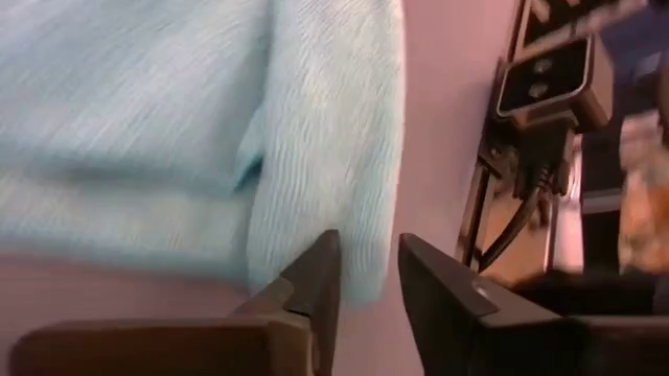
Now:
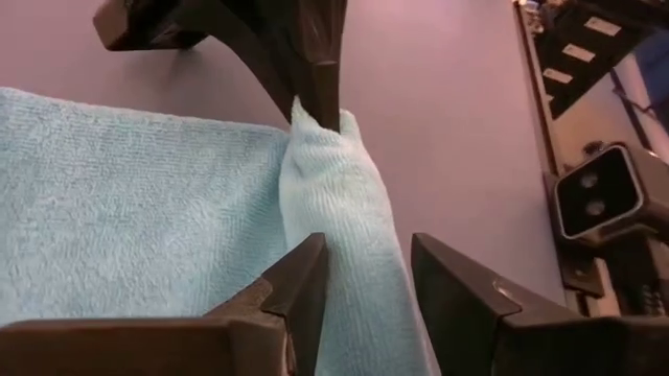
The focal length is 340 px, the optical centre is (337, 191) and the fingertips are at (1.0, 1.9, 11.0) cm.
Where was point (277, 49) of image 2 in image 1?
out of view
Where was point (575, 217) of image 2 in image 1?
[514, 95]
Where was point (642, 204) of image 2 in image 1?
[582, 88]
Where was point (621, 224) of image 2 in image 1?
[552, 108]
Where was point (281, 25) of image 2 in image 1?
out of view
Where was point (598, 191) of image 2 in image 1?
[546, 76]
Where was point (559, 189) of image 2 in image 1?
[511, 71]
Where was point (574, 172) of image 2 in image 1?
[532, 58]
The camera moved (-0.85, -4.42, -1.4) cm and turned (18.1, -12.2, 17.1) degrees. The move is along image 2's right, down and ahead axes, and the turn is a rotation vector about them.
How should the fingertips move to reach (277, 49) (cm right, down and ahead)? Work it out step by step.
In image 1: out of view, so can't triangulate
Estimated depth ~ 15.1 cm
Right of the camera = (x - centre x) * depth / focal length = (277 - 337) * 15.1 / 340 = -2.7 cm
Down from the camera = (y - centre y) * depth / focal length = (49 - 191) * 15.1 / 340 = -6.3 cm
From the fingertips = (right, down, depth) - fingertips = (-2.7, -6.3, 15.1) - (1.0, 1.9, 11.0) = (-3.7, -8.2, 4.1) cm
Between the fingers? no
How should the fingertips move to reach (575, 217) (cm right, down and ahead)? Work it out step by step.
In image 1: (514, 95)
Lens distortion: small
Without the rotation = (514, 95) rotated by (-18.1, 12.2, -17.1) degrees = (577, 137)
Parallax in y = 137 - 217 = -80 px
Pixels from centre = 137 - 191 = -54 px
Depth = (focal length * move down - pixels from centre * move ahead) / parallax = (340 * (-4.42) - (-54) * (-1.4)) / (-80) = (-1502.8 - 75.6) / (-80) = -1578.4 / (-80) = 19.7 cm
Right of the camera ~ 14.0 cm
Down from the camera ~ 1.6 cm
From the fingertips = (right, down, depth) - fingertips = (14.0, 1.6, 19.7) - (1.0, 1.9, 11.0) = (13.0, -0.3, 8.7) cm
Between the fingers? no
